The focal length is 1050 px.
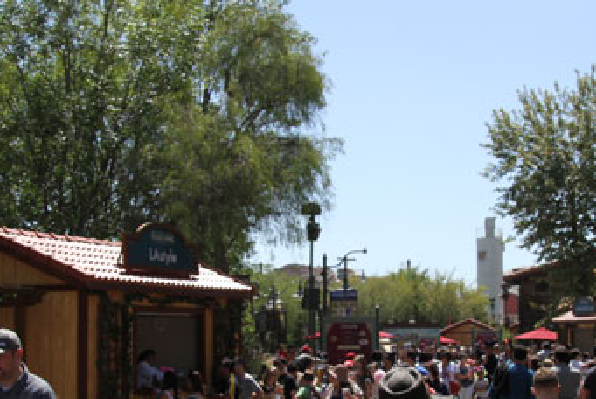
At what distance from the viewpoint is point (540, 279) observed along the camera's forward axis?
77.4 metres

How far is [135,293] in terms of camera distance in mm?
14400

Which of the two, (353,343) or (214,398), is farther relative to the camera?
(353,343)

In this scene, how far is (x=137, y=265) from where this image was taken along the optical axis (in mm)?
14703

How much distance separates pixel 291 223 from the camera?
3415 cm

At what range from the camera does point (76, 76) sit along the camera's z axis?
31603 millimetres

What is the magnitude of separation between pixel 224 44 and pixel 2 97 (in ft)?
23.7

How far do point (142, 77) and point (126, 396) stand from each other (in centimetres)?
1950

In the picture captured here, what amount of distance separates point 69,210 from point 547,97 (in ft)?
92.9

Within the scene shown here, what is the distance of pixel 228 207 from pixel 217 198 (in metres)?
0.43

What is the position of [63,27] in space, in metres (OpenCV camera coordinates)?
(-6.94, -5.09, 31.62)

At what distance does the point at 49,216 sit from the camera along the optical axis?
31801mm

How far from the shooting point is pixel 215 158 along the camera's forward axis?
105 feet

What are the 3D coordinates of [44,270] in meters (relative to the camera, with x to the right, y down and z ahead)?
(-3.30, 0.92, 13.70)

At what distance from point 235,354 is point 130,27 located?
17749 mm

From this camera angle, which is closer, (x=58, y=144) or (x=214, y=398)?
(x=214, y=398)

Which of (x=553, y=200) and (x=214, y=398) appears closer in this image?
(x=214, y=398)

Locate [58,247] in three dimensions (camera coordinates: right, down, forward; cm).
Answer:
(-330, 67, 1453)

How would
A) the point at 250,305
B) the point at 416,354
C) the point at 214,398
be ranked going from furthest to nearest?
the point at 250,305
the point at 416,354
the point at 214,398

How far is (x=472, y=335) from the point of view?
154 ft

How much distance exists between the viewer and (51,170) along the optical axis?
31.7 meters

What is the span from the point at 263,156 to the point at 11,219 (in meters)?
7.77

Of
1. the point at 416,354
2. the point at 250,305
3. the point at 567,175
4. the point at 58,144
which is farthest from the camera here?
the point at 567,175
